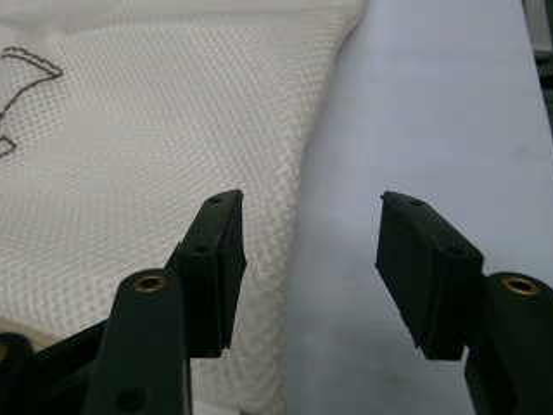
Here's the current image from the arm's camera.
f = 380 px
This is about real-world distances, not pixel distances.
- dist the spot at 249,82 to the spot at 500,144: 12.4cm.
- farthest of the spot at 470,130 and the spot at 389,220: The spot at 470,130.
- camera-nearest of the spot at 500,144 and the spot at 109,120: The spot at 500,144.
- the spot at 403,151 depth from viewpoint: 17.3cm.
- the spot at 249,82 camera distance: 19.5cm.
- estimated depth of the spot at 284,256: 12.8cm.
